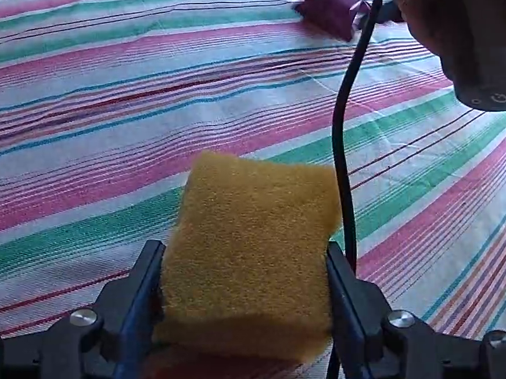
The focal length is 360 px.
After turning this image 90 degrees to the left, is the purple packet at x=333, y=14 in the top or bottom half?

top

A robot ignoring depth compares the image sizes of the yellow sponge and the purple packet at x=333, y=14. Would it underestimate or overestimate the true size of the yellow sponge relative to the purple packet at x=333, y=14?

overestimate

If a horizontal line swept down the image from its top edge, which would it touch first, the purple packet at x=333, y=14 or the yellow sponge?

the purple packet

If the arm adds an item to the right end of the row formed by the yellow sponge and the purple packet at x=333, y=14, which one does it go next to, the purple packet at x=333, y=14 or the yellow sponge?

the purple packet

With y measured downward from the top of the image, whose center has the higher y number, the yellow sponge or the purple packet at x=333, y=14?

the yellow sponge

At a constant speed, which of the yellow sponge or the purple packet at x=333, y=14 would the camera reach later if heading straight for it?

the purple packet

